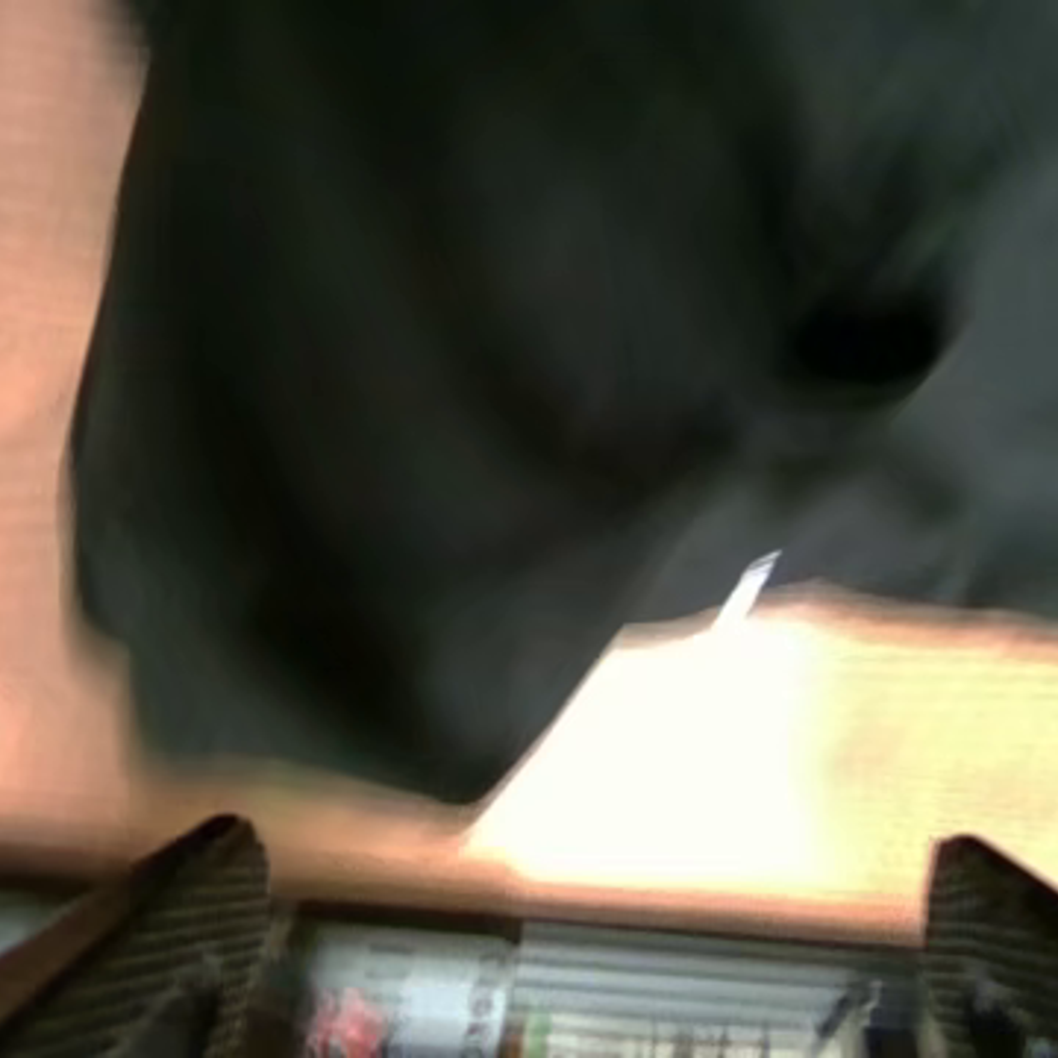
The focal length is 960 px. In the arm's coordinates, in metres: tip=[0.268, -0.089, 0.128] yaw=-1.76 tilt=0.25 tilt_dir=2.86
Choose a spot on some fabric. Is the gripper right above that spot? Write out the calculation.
Fabric: pixel (562, 260)
Going straight down, the gripper lands at: (617, 272)
Gap right in the picture ≈ -0.012 m
Gap up in the picture ≈ 0.003 m
Picture right, in the arm's axes = (cos(yaw), sin(yaw)) = (cos(-1.76), sin(-1.76)) = (-0.188, -0.982)
Picture up, in the arm's axes = (-sin(yaw), cos(yaw)) = (0.982, -0.188)
Move = gap right × picture right + gap up × picture up = -0.012 × (-0.188, -0.982) + 0.003 × (0.982, -0.188) = (0.005, 0.011) m
New position = tip + move = (0.268, -0.089) + (0.005, 0.011) = (0.273, -0.078) m
Distance to move = √(0.005² + 0.011²) = 0.012 m
Lined up (within 0.02 m)? 0.012 < 0.02, so yes
